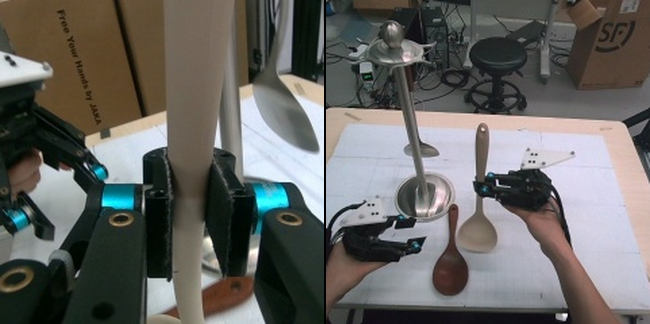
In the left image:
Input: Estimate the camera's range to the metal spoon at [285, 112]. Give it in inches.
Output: 10.5
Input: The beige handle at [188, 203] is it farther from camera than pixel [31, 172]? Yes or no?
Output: no
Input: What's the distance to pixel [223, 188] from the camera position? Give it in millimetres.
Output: 84
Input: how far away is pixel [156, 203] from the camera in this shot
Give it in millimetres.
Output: 77
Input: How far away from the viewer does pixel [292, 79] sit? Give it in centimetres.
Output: 65.7
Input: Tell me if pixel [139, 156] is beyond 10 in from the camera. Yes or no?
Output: yes
